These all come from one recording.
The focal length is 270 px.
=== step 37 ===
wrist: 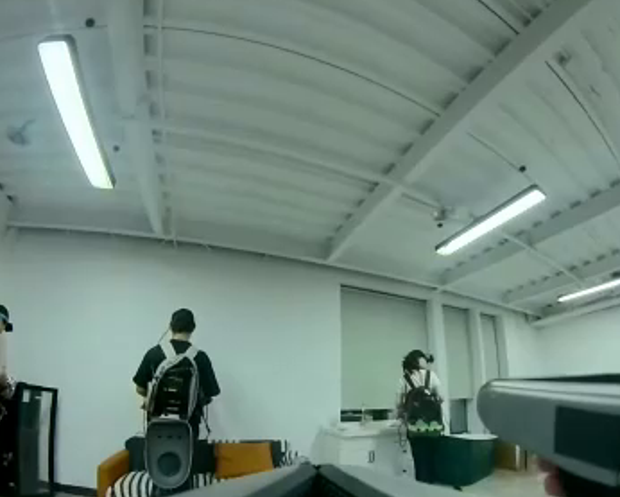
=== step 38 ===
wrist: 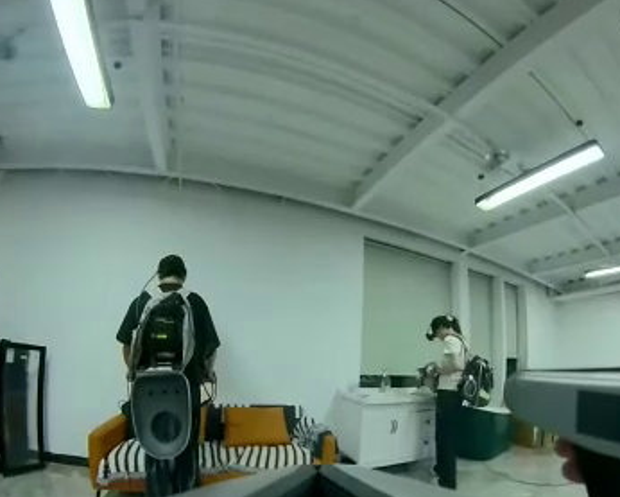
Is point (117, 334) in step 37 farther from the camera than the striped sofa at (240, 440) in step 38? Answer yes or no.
Yes.

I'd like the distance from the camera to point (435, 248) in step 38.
About 3.40 metres.

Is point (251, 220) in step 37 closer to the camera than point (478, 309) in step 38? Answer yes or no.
Yes.

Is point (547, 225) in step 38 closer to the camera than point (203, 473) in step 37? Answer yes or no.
No.

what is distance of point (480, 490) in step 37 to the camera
About 1.82 metres.

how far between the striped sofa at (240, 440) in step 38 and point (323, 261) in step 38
About 1.82 metres.

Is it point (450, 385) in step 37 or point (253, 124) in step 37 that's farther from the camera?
Point (450, 385) in step 37.

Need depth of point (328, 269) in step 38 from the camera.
About 2.74 metres.

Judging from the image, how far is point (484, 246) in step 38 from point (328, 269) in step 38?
About 2.20 metres.

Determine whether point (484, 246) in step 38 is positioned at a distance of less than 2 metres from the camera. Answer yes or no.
No.

